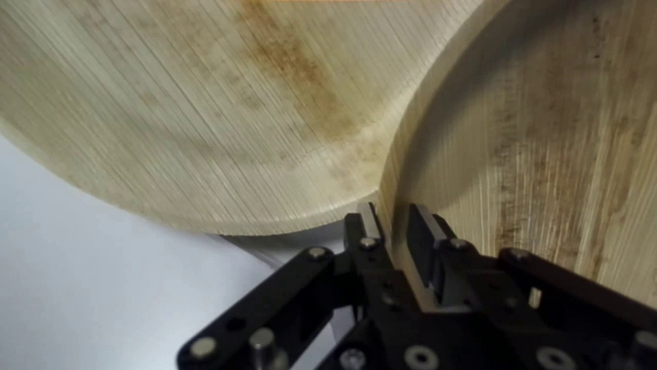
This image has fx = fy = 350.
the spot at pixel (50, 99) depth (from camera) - 172 mm
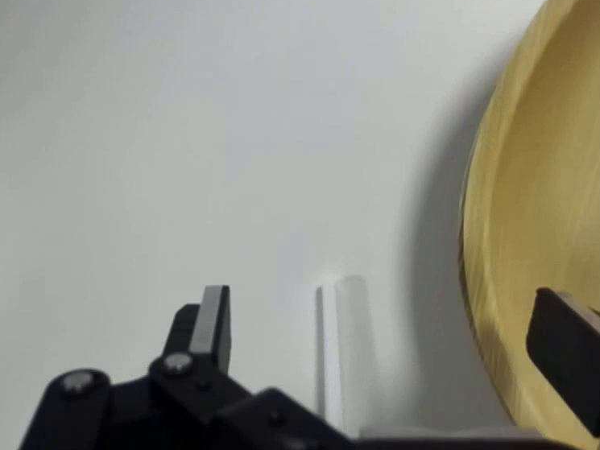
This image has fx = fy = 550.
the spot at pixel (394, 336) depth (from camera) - 227 mm
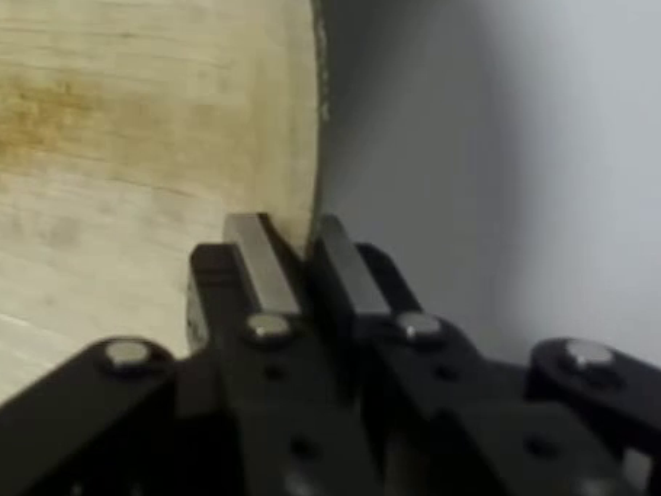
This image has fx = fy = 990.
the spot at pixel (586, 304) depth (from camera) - 210 mm
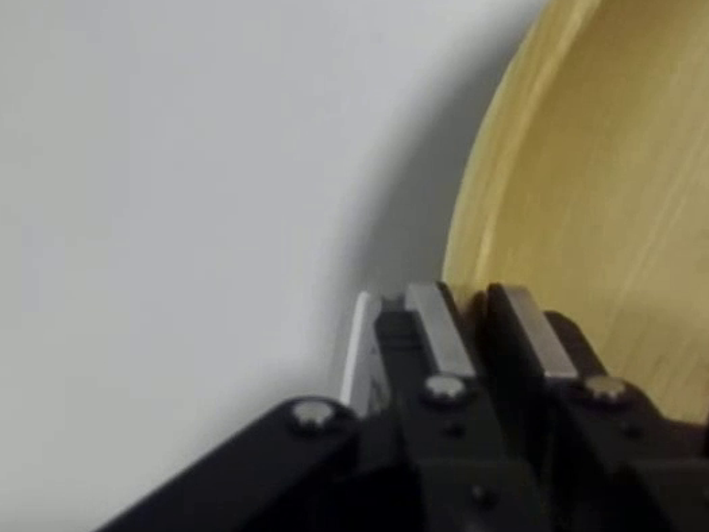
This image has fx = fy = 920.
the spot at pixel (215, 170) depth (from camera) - 205 mm
